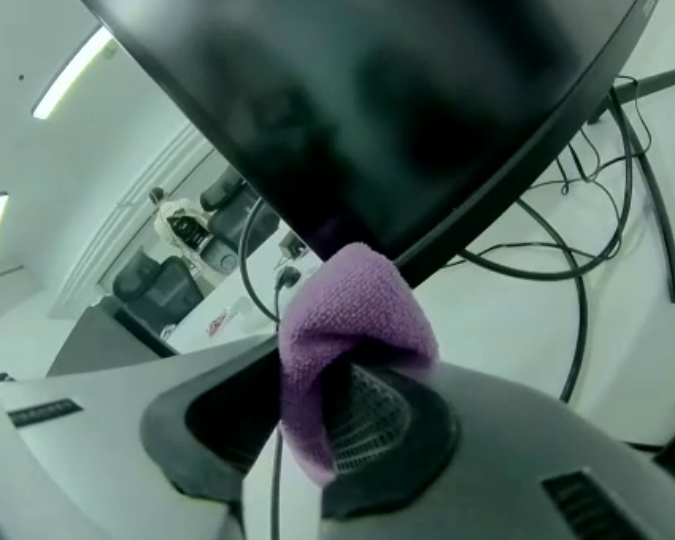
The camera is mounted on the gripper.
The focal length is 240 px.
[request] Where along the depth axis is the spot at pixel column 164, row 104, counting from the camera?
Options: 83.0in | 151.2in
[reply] 83.0in
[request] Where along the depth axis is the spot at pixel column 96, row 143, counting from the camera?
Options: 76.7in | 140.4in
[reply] 76.7in
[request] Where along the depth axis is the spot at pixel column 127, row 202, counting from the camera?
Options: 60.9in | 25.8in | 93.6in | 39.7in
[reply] 93.6in
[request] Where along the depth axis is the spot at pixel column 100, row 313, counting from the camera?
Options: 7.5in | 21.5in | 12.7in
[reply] 12.7in
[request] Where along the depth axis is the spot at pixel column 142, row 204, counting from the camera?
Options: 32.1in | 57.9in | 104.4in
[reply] 104.4in
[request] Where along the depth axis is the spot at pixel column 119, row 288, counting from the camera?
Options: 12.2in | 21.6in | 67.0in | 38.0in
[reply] 38.0in
